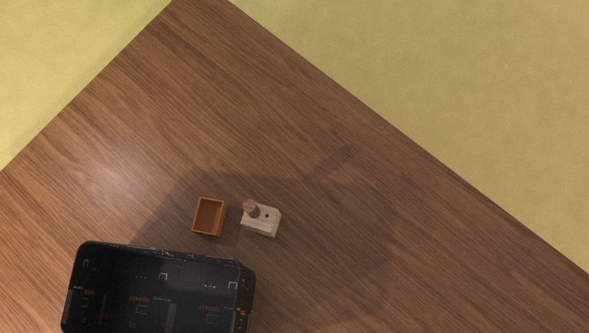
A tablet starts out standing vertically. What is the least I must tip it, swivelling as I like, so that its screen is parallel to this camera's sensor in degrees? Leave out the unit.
73
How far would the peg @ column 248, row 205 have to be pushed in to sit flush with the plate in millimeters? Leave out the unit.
65
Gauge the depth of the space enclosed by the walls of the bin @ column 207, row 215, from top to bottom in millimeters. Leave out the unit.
29
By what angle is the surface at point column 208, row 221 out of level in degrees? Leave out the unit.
0
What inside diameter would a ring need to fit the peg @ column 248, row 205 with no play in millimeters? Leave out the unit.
25
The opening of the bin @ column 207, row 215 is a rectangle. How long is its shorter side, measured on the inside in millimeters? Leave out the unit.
47
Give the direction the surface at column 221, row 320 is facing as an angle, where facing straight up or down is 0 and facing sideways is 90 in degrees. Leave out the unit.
0
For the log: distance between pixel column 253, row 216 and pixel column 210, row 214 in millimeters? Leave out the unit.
139
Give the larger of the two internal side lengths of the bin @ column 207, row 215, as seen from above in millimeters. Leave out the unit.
68
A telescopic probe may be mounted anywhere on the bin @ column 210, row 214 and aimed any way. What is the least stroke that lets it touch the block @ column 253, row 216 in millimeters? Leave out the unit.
52
